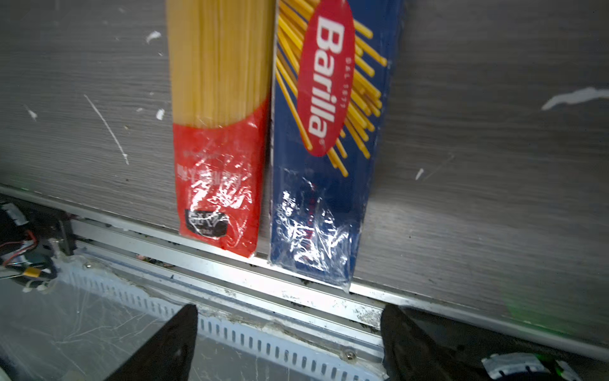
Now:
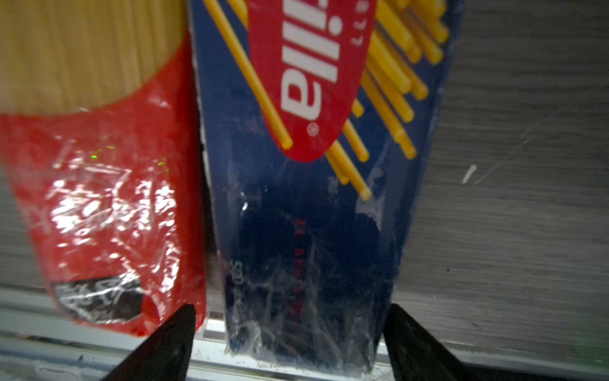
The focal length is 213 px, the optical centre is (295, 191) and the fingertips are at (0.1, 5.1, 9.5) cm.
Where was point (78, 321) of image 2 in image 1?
[194, 234]
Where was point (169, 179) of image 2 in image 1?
[251, 163]
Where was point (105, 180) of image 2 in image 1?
[222, 160]
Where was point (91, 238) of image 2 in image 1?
[209, 189]
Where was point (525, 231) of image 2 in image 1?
[459, 214]
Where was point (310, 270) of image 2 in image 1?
[319, 214]
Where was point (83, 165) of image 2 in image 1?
[215, 152]
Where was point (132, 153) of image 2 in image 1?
[236, 148]
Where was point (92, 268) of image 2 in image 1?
[207, 205]
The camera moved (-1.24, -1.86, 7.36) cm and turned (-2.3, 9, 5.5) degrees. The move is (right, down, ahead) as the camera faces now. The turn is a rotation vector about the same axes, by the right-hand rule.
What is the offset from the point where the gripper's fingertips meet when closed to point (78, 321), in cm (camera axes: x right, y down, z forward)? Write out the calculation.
Match in image 1: (194, 234)
Lens distortion: small
Without the rotation = (194, 234) rotated by (2.3, -9, -5.5) degrees = (155, 241)
Shift in y = 241 - 321 = -80 px
Pixels from centre = 241 - 191 = 50 px
Depth = (focal length × move down - pixels from centre × move ahead) / shift = (213 × (-1.86) - 50 × 7.36) / (-80) = (-396.18 - 368) / (-80) = -764.18 / (-80) = 9.6 cm
Right of the camera ≈ -9.8 cm
Down from the camera ≈ 5.4 cm
From the fingertips = (right, down, depth) - fingertips = (-9.8, 5.4, 9.6) - (0.1, 5.1, 9.5) = (-9.9, 0.3, 0.1) cm
Would the fingertips close on that exact spot? no
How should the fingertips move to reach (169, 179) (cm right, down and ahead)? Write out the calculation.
Match in image 1: (251, 163)
Lens distortion: small
Without the rotation = (251, 163) rotated by (2.3, -9, -5.5) degrees = (211, 159)
Shift in x = 211 - 169 = 42 px
Pixels from centre = 211 - 295 = -84 px
Depth = (focal length × move right - pixels from centre × move ahead) / shift = (213 × (-1.24) - (-84) × 7.36) / 42 = (-264.12 - (-618.24)) / 42 = 354.12 / 42 = 8.4 cm
Right of the camera = (x - centre x) × depth / focal length = (169 - 295) × 8.4 / 213 = -5.0 cm
Down from the camera = (y - centre y) × depth / focal length = (179 - 191) × 8.4 / 213 = -0.5 cm
From the fingertips = (right, down, depth) - fingertips = (-5.0, -0.5, 8.4) - (0.1, 5.1, 9.5) = (-5.1, -5.6, -1.1) cm
Would the fingertips close on that exact spot? no
